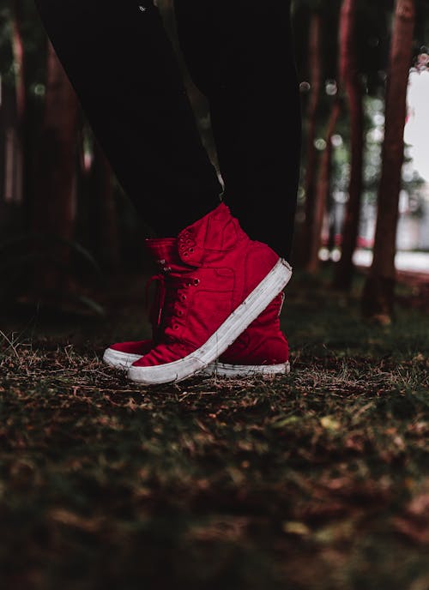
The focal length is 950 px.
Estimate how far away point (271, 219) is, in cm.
141.8
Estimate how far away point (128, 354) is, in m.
1.427
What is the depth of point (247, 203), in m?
1.412
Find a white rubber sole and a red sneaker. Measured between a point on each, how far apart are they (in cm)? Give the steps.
White rubber sole: pixel (209, 370), depth ~ 139.7 cm
Red sneaker: pixel (237, 357), depth ~ 139.7 cm
Gap across the image ~ 4.5 cm
Depth gap = 139.7 - 139.7 = 0.0 cm
Total distance = sqrt(gap across the image**2 + depth gap**2) = sqrt(4.5**2 + 0.0**2) = 4.5 cm
